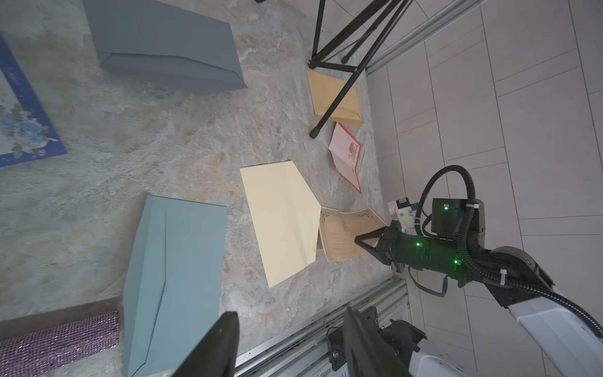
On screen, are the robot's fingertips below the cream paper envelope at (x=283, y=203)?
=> Yes.
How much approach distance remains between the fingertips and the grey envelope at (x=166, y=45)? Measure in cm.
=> 33.4 centimeters.
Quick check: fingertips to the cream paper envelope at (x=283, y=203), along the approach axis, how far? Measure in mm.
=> 326 millimeters.
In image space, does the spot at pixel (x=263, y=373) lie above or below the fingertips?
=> Below.
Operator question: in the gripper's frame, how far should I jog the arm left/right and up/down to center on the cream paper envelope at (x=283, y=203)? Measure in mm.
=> 19 millimeters left, 120 millimeters down.
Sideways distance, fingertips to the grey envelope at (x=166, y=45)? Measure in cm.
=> 19.8 centimeters left.
